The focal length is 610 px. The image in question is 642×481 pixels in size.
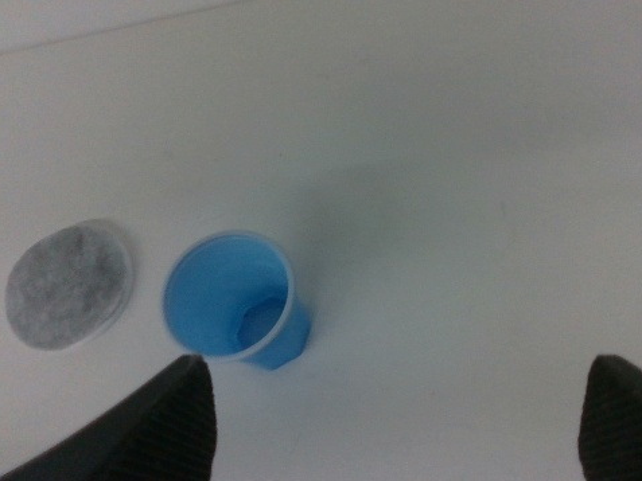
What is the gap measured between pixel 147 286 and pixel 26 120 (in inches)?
8.15

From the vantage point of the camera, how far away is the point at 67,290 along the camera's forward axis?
423 mm

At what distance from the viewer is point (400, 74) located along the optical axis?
1.466 ft

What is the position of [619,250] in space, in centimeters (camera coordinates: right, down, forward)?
(17.7, 0.6, 35.1)

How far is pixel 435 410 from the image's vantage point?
0.336 meters

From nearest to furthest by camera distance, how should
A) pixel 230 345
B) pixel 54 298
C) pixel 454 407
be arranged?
pixel 454 407, pixel 230 345, pixel 54 298

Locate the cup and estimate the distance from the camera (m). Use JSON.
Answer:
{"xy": [237, 301], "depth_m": 0.369}

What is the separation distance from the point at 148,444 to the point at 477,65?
402mm

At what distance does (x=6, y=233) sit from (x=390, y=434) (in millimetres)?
321

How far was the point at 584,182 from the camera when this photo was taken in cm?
37.6

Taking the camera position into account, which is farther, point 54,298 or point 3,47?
point 3,47

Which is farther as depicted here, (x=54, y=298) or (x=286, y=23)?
(x=286, y=23)

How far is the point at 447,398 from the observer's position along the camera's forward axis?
0.337 metres

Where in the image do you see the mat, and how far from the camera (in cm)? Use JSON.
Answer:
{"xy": [69, 288], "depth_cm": 42.4}

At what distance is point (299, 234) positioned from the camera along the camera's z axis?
1.329 ft

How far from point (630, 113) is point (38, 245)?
0.418 metres

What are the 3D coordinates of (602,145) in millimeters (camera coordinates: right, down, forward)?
(181, -61, 384)

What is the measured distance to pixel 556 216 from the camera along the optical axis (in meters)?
0.370

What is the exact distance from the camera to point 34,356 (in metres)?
0.410
